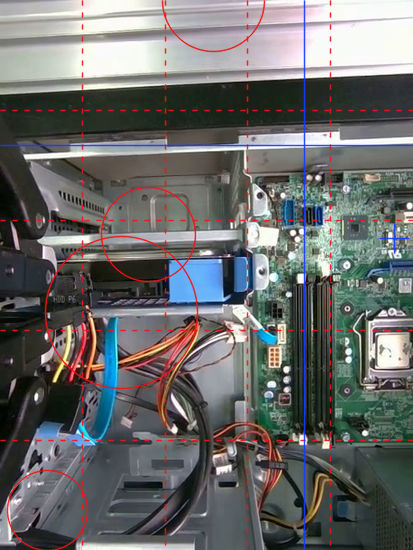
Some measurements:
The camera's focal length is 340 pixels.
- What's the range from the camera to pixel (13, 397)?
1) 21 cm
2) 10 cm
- 2
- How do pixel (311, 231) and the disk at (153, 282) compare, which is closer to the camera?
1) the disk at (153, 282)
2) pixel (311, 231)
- 1
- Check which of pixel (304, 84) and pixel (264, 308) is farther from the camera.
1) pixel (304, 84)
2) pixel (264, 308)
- 2
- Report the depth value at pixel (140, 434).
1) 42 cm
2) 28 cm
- 2
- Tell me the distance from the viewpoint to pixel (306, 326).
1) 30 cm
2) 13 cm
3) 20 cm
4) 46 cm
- 1
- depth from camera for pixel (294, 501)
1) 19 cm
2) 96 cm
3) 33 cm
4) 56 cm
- 3
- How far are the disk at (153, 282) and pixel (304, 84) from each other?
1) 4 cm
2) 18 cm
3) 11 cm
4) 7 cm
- 3
